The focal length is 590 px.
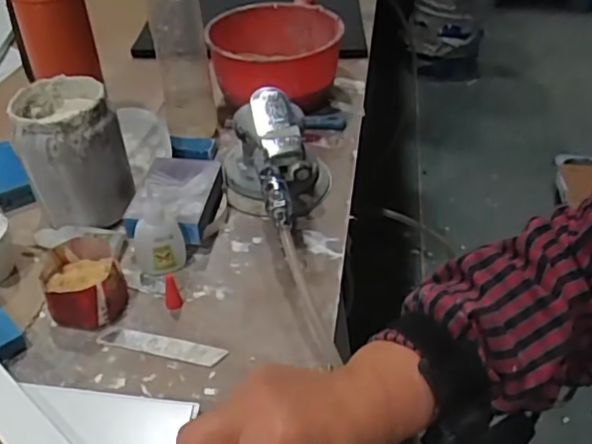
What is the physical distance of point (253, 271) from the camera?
1.746 ft

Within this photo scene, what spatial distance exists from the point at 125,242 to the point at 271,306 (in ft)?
0.521

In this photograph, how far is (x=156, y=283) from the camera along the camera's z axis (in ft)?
1.703

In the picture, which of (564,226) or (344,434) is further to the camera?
(564,226)

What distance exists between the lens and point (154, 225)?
19.32 inches

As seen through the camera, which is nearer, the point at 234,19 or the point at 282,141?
the point at 282,141

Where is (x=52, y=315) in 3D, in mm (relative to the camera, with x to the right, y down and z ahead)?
(-199, 76, 474)

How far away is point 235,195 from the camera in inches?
23.65

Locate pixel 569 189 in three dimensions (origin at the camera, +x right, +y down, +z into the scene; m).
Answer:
(0.825, -0.097, 1.824)

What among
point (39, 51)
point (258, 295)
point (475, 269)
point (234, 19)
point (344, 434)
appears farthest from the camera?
point (234, 19)

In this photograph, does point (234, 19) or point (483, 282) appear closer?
point (483, 282)

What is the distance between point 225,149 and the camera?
69.4 cm

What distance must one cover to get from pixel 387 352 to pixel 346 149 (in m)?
0.372

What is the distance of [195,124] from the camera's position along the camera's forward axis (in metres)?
0.675

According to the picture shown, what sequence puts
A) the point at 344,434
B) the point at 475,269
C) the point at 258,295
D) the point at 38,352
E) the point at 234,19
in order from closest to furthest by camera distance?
1. the point at 344,434
2. the point at 475,269
3. the point at 38,352
4. the point at 258,295
5. the point at 234,19

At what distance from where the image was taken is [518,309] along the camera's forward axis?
353 mm

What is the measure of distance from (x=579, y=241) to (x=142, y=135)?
1.507 feet

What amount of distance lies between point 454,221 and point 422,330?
163.2cm

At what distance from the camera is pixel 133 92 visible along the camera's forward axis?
79.7 centimetres

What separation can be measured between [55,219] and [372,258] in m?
1.261

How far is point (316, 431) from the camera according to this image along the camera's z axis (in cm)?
29.2

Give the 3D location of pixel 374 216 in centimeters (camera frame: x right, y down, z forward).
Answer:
(23.8, -1.6, 181.0)

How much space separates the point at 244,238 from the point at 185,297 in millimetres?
89
